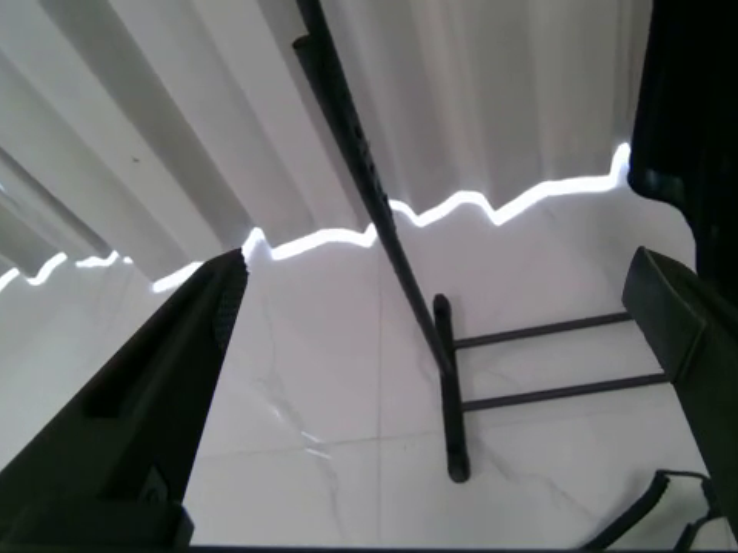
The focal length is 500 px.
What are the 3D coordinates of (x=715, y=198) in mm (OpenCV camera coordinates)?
(384, -86, 528)

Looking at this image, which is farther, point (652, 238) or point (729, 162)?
point (652, 238)

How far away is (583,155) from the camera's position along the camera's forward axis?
1.14m

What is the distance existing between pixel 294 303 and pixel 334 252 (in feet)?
0.55

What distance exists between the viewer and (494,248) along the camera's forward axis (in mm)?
1149

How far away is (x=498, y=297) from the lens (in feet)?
3.51

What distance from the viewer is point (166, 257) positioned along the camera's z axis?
1405mm

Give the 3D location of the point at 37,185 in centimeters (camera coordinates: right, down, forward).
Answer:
(-82.7, -22.9, 129.0)

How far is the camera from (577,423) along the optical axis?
87.1 cm

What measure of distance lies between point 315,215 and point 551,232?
58.3 centimetres

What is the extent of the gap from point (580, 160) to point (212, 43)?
2.736ft

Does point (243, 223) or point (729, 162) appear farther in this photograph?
point (243, 223)

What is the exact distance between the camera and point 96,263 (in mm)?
1516

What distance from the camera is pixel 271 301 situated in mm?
1236

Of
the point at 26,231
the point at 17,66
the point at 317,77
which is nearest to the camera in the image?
the point at 317,77

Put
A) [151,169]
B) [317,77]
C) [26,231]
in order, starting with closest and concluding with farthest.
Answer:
1. [317,77]
2. [151,169]
3. [26,231]

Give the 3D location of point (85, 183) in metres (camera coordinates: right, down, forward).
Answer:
(-0.685, -0.225, 1.243)

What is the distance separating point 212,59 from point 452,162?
0.56 metres

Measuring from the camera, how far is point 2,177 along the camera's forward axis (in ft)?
4.16

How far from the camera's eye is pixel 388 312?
112.3cm

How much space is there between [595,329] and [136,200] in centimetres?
111.9

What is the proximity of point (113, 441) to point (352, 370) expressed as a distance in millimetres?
943

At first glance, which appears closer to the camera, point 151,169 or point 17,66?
point 17,66
